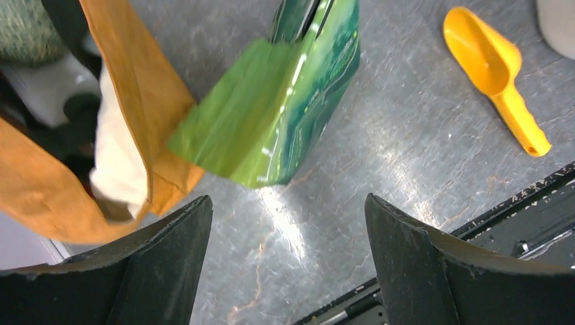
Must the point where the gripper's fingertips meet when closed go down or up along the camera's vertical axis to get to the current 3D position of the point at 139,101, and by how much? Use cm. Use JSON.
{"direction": "up", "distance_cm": 5.7}

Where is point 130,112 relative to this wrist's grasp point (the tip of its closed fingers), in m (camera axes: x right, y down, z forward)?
(-0.090, -0.047, 0.015)

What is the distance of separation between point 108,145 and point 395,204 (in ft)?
1.18

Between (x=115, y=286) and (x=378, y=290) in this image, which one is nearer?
(x=115, y=286)

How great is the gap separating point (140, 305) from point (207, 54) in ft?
1.22

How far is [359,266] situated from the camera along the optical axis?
424 mm

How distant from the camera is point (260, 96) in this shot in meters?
0.23

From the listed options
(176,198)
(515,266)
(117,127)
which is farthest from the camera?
(176,198)

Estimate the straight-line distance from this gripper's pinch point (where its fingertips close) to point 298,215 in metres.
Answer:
0.27

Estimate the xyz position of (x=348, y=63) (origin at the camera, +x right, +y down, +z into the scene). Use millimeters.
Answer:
(55, -97, 286)

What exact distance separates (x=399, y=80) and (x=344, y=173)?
0.486ft

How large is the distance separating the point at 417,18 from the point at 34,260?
0.64 meters

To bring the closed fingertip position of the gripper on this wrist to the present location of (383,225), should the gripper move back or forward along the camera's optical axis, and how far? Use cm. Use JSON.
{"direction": "back", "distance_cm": 2.9}

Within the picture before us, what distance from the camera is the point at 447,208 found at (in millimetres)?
418

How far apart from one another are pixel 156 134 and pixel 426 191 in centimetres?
35.5

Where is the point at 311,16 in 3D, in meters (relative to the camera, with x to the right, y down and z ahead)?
(0.014, -0.108, 0.214)

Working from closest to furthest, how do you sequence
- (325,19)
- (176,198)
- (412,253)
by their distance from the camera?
(412,253)
(325,19)
(176,198)

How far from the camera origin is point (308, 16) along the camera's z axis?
212 millimetres

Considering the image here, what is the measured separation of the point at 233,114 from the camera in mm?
239

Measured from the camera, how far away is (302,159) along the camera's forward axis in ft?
1.00

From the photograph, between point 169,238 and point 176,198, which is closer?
point 169,238

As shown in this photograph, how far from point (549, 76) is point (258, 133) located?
43.4 cm

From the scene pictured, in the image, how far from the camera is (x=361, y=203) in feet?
1.36

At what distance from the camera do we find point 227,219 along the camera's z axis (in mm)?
414

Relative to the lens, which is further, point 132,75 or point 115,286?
point 132,75

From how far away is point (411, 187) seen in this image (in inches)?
16.28

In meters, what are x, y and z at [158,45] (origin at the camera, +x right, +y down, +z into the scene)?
(-0.179, -0.158, 0.389)
